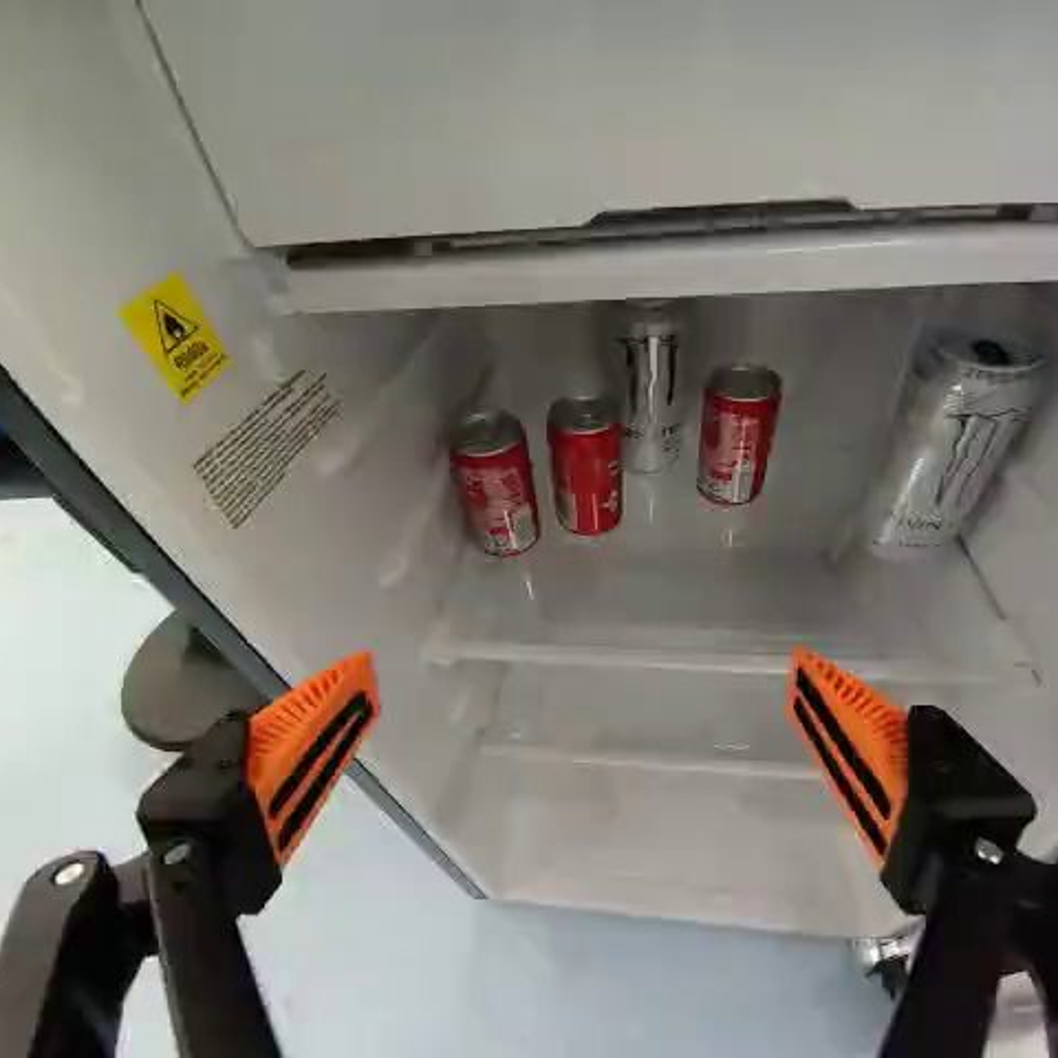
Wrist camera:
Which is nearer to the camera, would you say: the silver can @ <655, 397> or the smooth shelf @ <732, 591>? the silver can
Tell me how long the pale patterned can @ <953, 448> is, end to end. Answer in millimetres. 147 millimetres
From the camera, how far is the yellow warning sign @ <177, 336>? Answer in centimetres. 17.7 centimetres
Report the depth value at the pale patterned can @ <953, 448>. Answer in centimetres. 31.7 centimetres
